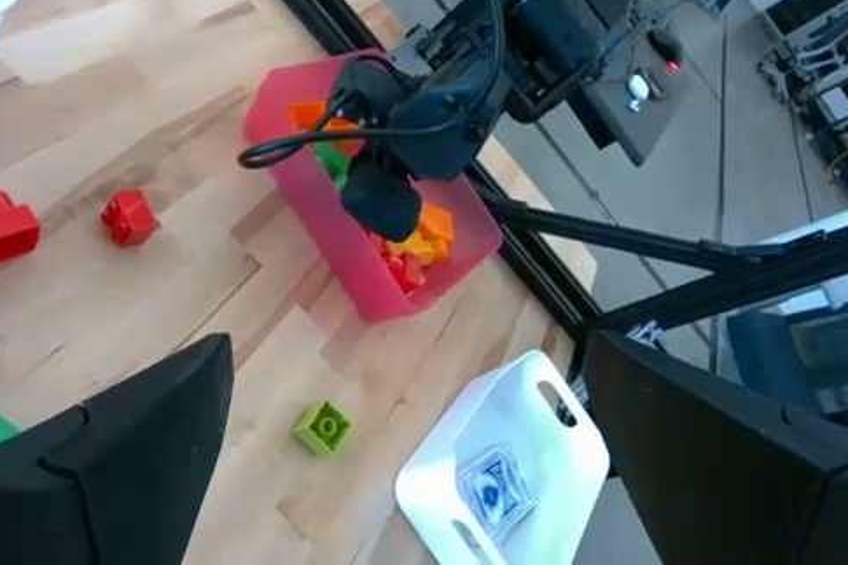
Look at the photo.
claw alignment to the small green brick at column 320, row 431: 4.4 centimetres to the left, 22.1 centimetres down.
the small green brick at column 320, row 431 distance along gripper axis: 26.8 centimetres.
